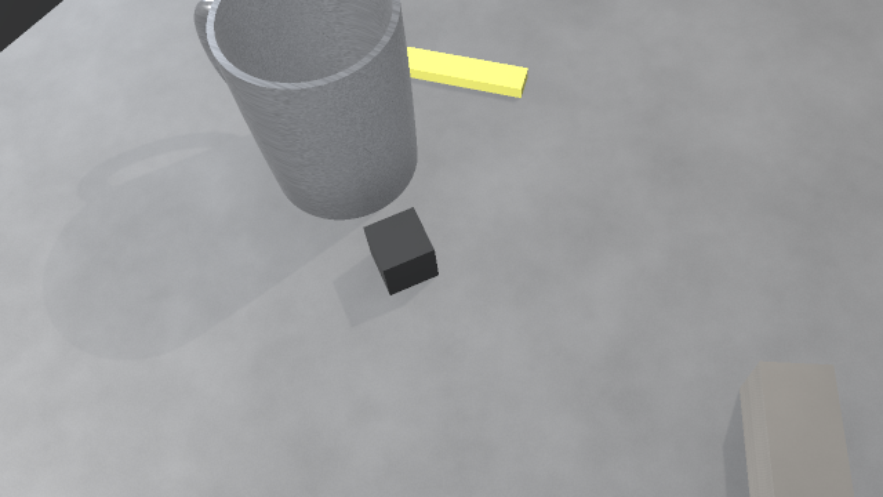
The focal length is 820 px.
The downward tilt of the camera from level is 61°.
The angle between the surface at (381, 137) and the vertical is 2°.
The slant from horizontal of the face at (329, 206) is 87°.
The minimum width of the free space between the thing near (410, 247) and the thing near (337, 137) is 0.9 in.
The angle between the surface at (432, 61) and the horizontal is 0°.
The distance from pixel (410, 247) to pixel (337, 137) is 2.7 in.
